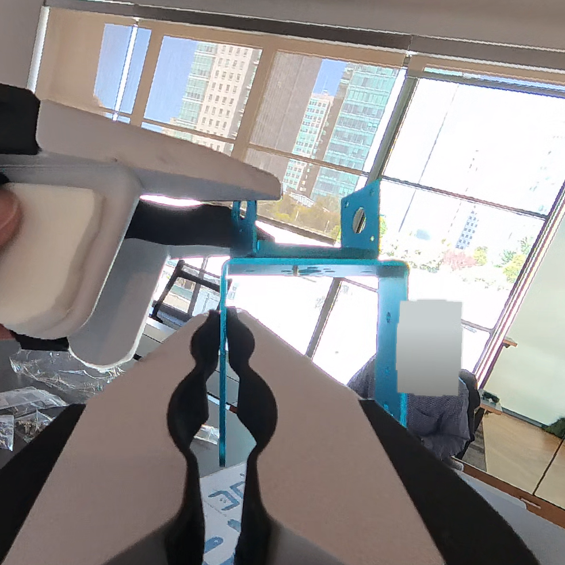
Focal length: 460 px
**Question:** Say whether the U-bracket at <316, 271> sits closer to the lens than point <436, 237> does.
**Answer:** yep

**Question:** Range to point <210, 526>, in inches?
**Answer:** It's roughly 12.9 in from the lens.

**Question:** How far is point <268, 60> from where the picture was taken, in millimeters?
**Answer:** It's 4077 mm away.

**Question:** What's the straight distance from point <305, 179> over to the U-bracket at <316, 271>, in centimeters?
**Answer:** Straight line: 387.5 cm.

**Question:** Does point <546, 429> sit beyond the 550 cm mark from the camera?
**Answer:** nope

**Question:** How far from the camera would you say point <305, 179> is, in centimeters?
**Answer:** Estimated at 395.2 cm.

